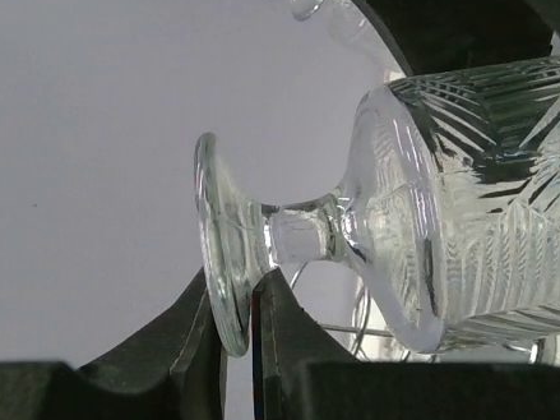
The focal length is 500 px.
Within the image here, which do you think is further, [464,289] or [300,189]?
[300,189]

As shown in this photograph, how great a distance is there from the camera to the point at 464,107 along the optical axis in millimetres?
103

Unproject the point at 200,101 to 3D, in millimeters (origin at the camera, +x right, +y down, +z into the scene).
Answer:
(-116, -159, 733)

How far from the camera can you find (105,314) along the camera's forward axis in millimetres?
644

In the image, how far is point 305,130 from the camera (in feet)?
2.652

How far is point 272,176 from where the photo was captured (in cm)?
77.4

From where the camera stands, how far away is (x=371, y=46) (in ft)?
1.384

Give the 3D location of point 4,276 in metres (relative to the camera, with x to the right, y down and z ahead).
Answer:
(-0.336, 0.081, 0.596)

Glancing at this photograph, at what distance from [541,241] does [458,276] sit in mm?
17

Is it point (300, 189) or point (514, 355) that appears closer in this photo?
point (514, 355)

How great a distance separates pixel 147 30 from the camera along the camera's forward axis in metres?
0.705

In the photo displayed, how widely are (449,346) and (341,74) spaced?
0.788 meters

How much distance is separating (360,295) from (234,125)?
0.336m

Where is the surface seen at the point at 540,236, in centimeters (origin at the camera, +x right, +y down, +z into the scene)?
(5.0, 0.5, 9.6)

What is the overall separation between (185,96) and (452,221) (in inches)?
26.43

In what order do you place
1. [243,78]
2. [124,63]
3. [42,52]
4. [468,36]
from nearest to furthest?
1. [468,36]
2. [42,52]
3. [124,63]
4. [243,78]

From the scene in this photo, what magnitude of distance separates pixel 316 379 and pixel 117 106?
0.698 meters

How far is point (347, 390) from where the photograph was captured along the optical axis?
0.107ft

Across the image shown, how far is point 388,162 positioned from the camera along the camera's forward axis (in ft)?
0.357

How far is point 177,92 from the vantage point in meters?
0.718

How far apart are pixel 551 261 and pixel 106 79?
2.199 feet

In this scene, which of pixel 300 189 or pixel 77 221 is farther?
pixel 300 189

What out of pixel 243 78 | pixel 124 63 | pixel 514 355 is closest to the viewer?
pixel 514 355
